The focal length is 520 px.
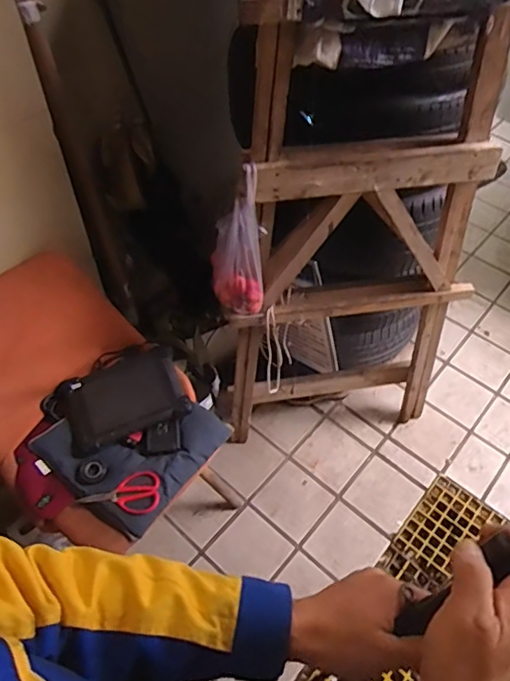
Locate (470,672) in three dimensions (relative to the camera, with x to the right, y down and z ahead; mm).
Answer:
(138, 213, 335)

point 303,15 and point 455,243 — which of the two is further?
point 455,243

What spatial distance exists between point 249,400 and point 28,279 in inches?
29.56

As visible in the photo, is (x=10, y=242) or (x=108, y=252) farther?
(x=108, y=252)

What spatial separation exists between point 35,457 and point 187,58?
45.34 inches

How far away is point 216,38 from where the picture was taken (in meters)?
1.471

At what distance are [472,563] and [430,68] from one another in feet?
3.530

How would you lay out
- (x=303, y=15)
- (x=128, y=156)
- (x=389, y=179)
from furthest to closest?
(x=128, y=156) → (x=389, y=179) → (x=303, y=15)

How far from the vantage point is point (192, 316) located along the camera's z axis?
73.36 inches

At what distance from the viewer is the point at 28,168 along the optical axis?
1.299 meters

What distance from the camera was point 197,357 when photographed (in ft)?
5.733

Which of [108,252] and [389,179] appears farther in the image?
[108,252]

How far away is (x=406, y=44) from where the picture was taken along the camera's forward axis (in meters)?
1.006

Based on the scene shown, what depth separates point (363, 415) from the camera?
1922 mm

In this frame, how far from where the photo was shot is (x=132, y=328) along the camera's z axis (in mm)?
1709

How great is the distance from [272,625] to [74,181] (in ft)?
4.170

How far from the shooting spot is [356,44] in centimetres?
98.3

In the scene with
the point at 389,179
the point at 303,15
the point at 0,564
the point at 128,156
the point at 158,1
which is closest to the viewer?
the point at 0,564

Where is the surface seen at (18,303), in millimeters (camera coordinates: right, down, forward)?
(-589, -93, 1306)

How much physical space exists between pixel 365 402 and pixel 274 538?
60.6cm

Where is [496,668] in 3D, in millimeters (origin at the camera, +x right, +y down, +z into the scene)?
(155, 210, 336)

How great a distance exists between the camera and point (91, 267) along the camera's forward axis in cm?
160.9

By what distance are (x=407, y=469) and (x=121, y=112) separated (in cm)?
143.9
